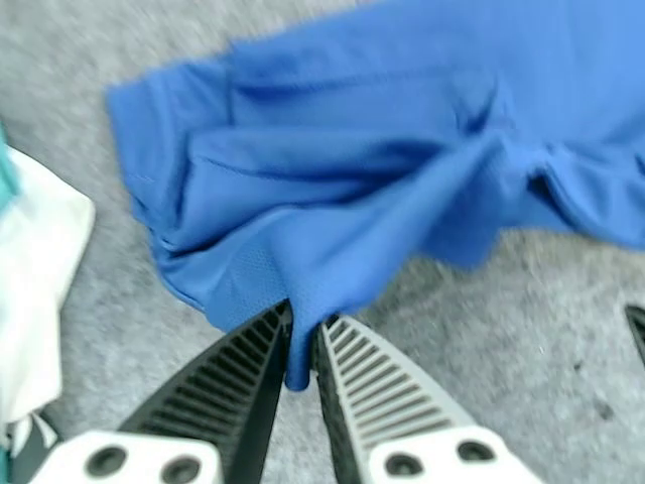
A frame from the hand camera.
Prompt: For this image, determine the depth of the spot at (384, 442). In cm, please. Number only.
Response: 7.8

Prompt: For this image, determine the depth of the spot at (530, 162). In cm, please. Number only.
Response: 15.3

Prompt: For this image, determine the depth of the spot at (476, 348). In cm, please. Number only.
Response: 19.6

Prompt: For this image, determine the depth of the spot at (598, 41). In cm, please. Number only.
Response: 17.0

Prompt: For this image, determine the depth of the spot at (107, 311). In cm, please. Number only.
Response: 20.8

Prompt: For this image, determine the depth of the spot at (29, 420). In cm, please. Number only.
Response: 19.4

